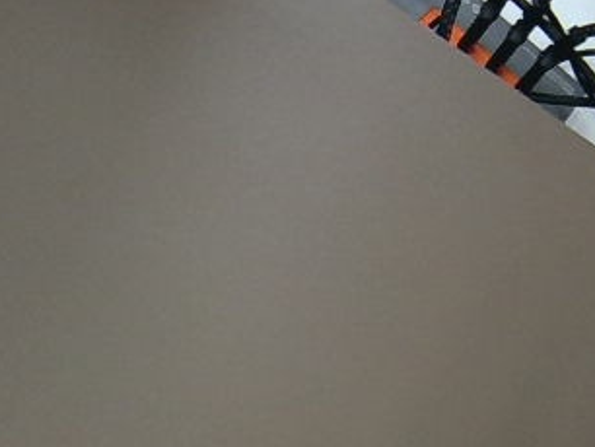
Which has the lower depth value, the surface at 325,111 or the surface at 26,224? Tell me briefly.
It looks like the surface at 26,224 is nearer.
I'd like to know the distance between the surface at 539,22 and the surface at 325,111. [m] Tell me briefly.
Roughly 0.12 m.
Roughly how much farther back than the surface at 432,123 is the surface at 539,22? [m] Tell me briefly.
Something like 0.06 m.
Estimate the distance between the camera and the surface at 123,102. [m] Tell me briefly.
The surface at 123,102 sits about 0.28 m away.
So how far is the surface at 123,102 from the surface at 432,123? [m] Tell me briefly.
About 0.10 m.
Tell me the distance from the viewpoint to the surface at 162,220. [m] Tell me briefly.
Around 0.27 m.
